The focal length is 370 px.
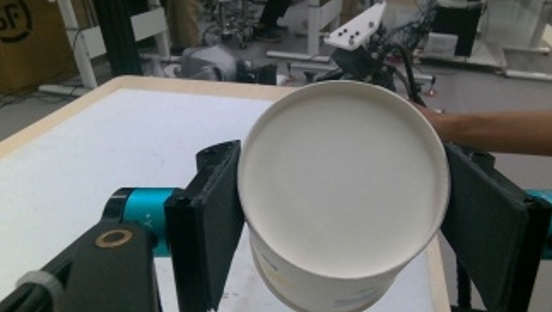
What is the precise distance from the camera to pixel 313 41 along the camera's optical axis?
276.4 centimetres

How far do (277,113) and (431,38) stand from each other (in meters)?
3.039

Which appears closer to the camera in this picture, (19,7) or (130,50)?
(130,50)

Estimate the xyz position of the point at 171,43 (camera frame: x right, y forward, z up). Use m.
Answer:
(-0.827, 3.076, 0.904)

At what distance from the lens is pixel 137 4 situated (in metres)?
2.600

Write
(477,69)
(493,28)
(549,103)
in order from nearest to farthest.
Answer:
(549,103)
(477,69)
(493,28)

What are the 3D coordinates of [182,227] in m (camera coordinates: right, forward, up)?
(-0.018, 0.074, -0.014)

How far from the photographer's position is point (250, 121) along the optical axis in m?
0.565

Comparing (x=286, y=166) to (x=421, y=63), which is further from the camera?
(x=421, y=63)

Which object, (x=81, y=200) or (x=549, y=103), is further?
(x=549, y=103)

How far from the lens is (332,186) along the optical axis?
87mm

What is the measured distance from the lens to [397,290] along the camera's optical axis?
29.1 centimetres

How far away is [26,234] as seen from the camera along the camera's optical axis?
0.364 metres

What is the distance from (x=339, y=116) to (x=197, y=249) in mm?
45

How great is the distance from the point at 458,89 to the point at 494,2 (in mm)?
2342

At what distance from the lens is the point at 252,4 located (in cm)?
346.8

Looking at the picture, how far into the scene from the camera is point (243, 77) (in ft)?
6.953

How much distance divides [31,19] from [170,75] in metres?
0.849

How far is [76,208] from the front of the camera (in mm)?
395

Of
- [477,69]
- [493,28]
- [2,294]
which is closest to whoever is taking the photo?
[2,294]

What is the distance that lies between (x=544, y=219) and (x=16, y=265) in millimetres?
388

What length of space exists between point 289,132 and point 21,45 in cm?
272.7

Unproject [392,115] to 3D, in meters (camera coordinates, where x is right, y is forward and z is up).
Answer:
(0.029, 0.090, 0.010)
